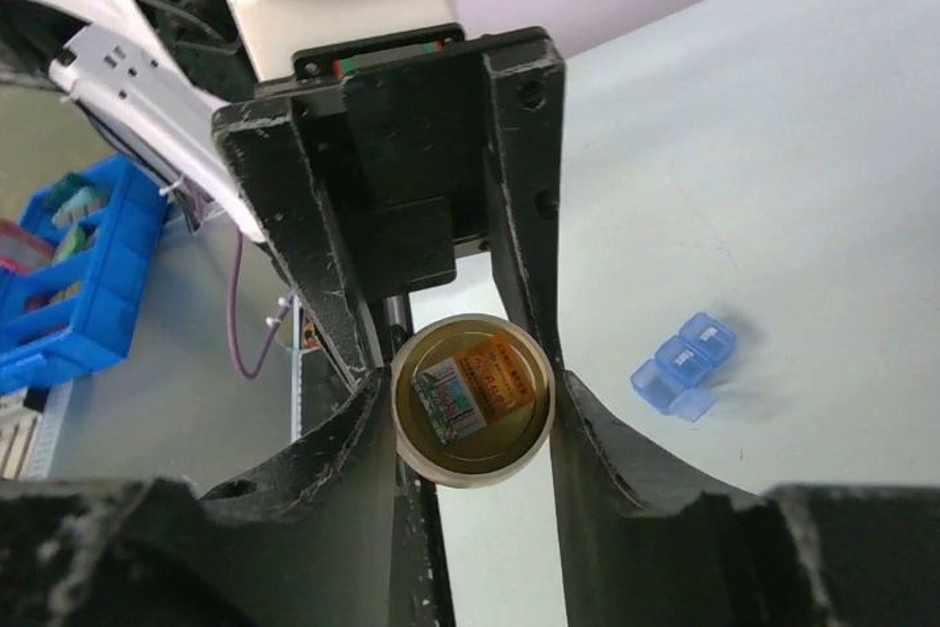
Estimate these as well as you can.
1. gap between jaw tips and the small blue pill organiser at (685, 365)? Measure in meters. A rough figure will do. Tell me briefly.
Estimated at 0.34 m.
